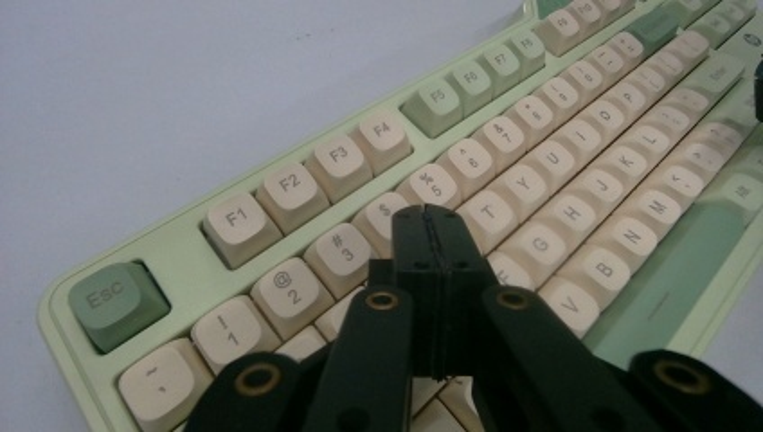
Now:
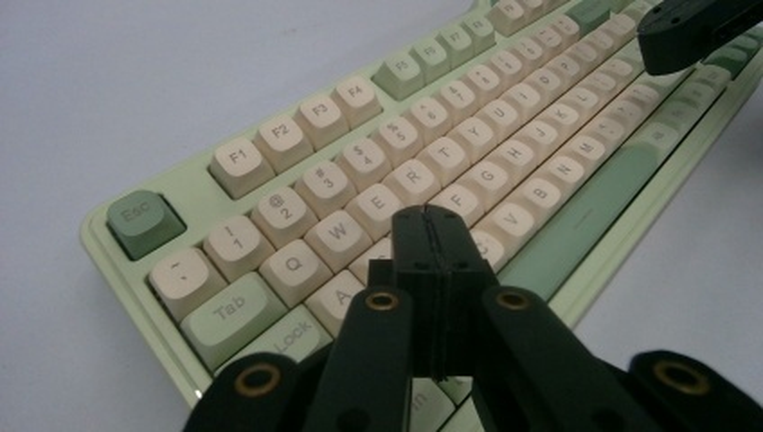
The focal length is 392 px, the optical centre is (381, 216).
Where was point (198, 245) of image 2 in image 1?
[185, 334]
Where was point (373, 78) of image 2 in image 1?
[402, 107]
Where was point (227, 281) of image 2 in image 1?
hidden
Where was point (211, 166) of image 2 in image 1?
[204, 225]
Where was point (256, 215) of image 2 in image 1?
[257, 296]
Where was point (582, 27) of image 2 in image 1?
[646, 48]
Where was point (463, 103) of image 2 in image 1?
[510, 146]
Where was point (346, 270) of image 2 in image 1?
hidden
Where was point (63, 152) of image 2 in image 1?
[36, 180]
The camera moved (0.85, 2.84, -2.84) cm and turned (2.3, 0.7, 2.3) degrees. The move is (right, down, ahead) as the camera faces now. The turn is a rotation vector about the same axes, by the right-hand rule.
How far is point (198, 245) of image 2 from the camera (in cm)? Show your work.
Same point in image 1: (185, 334)
Lens distortion: small
Corrected for the turn = (185, 334) rotated by (-2.3, -0.7, -2.3) degrees = (182, 360)
Parallax in y = 360 - 245 = 115 px
Pixels from centre = 360 - 216 = 144 px
Depth = (focal length × move down - pixels from centre × move ahead) / parallax = (392 × 2.84 - 144 × (-2.84)) / 115 = (1113.28 - (-408.96)) / 115 = 1522.24 / 115 = 13.2 cm
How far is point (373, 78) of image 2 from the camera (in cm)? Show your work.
Same point in image 1: (402, 107)
Lens distortion: small
Corrected for the turn = (402, 107) rotated by (-2.3, -0.7, -2.3) degrees = (393, 123)
Parallax in y = 123 - 78 = 45 px
Pixels from centre = 123 - 216 = -93 px
Depth = (focal length × move down - pixels from centre × move ahead) / parallax = (392 × 2.84 - (-93) × (-2.84)) / 45 = (1113.28 - 264.12) / 45 = 849.16 / 45 = 18.9 cm
